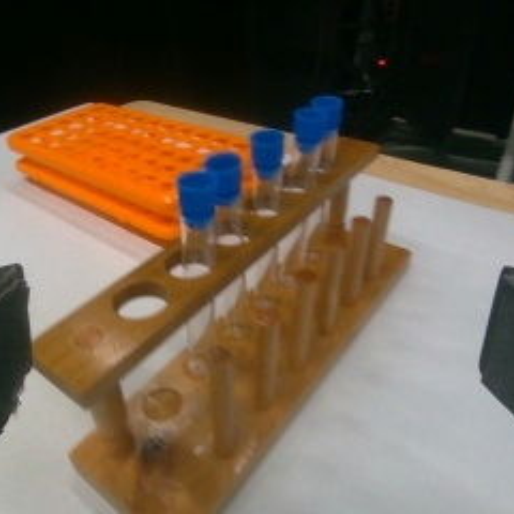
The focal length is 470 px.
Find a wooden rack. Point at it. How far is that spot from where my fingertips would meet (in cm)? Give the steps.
Where the fingertips would meet: pixel (243, 283), depth ≈ 11.2 cm
Wooden rack: pixel (178, 444), depth ≈ 21.1 cm
Ahead = object depth − fingertip depth = 21.1 − 11.2 = 9.9 cm
Right of the fingertips ≈ -2.2 cm
Down from the fingertips ≈ 7.9 cm
Distance = √(ahead² + right² + down²) = √(9.9² + (-2.2)² + 7.9²) = 12.9 cm
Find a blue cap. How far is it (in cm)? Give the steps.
Position in the image: (195, 185)
Edge pixels: (197, 172), (197, 225)
Span in pixels = 225 − 172 = 53 px
Real span ≈ 2.1 cm
Depth = focal length × real span ÷ span in pixels = 470 × 2.1 ÷ 53 = 18.6 cm
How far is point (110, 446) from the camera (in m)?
0.203
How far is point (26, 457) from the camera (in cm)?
22.6
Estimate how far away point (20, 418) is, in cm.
24.5
